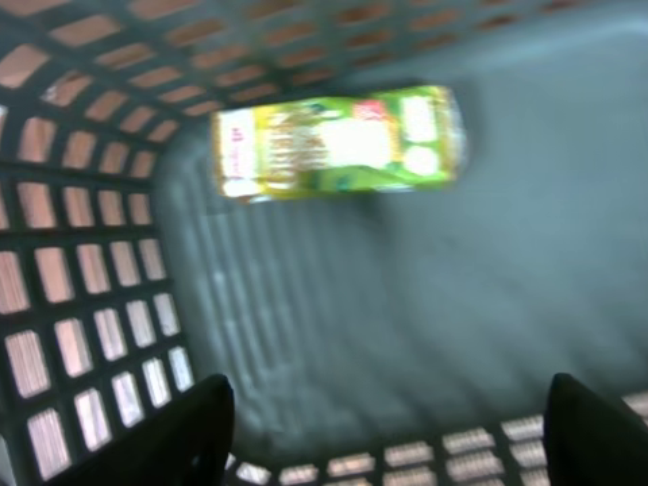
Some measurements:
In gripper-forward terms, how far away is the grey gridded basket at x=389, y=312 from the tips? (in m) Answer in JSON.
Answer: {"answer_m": 0.165}
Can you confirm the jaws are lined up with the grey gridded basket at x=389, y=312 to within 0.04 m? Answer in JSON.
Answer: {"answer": false}
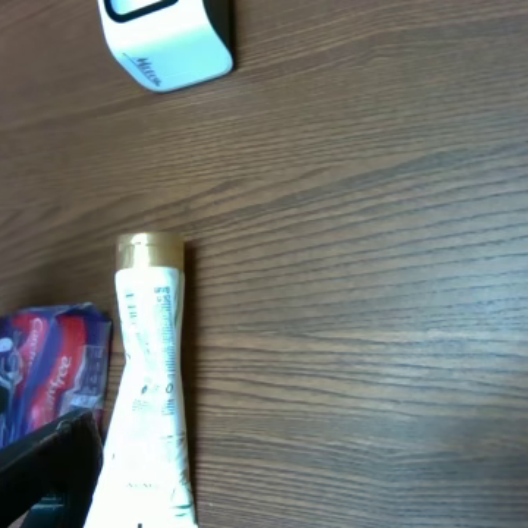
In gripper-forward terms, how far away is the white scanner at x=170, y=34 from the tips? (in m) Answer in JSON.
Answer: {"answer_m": 0.318}
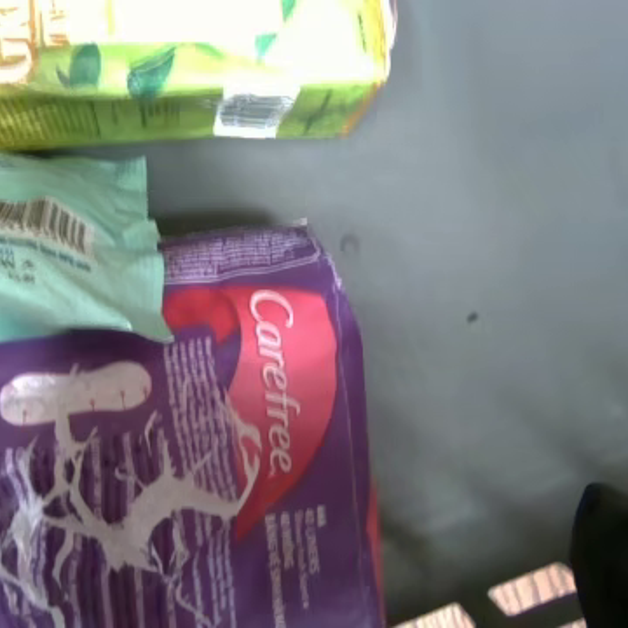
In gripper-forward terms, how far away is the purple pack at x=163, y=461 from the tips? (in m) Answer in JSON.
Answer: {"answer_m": 0.019}
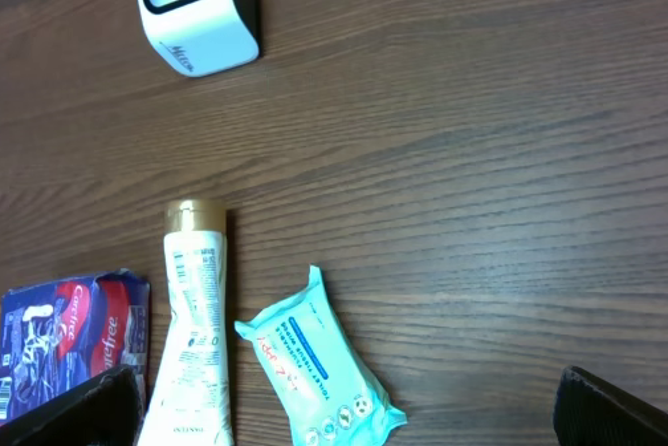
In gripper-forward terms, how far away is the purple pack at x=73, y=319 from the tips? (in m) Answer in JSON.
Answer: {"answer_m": 0.197}
